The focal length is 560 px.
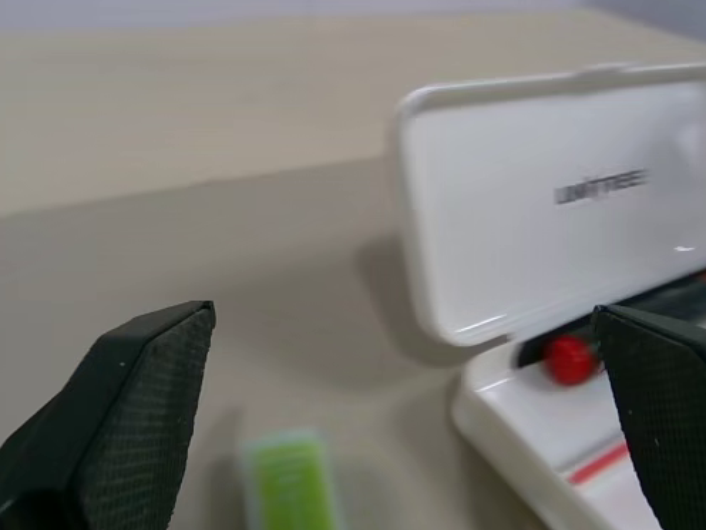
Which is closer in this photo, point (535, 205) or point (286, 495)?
point (286, 495)

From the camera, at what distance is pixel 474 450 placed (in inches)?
7.12

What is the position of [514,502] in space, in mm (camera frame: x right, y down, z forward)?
(49, 72, 166)

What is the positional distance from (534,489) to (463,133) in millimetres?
117

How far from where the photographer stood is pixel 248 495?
0.527 ft

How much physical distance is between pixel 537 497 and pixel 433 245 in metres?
0.085

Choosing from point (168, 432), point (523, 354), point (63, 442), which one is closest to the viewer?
point (63, 442)

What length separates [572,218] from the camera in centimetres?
21.8

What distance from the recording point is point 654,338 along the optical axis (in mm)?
83

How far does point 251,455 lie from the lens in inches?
6.68

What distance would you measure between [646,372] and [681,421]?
0.037 ft

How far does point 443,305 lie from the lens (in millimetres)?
192

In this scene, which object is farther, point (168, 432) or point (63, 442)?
point (168, 432)

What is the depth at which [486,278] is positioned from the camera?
200 millimetres

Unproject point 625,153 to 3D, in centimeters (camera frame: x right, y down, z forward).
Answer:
(11.2, -4.6, 22.8)

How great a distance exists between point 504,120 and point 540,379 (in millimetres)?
97

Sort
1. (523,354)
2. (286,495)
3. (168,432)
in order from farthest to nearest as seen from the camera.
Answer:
(523,354) > (286,495) > (168,432)

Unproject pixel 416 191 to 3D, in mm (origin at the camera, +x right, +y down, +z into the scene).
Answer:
(21, -25, 189)

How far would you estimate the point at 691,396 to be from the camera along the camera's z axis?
72 mm

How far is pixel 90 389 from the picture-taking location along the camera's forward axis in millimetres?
67

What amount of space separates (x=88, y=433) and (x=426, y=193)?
14.7cm

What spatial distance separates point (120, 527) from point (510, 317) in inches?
6.45

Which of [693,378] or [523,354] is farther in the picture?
[523,354]
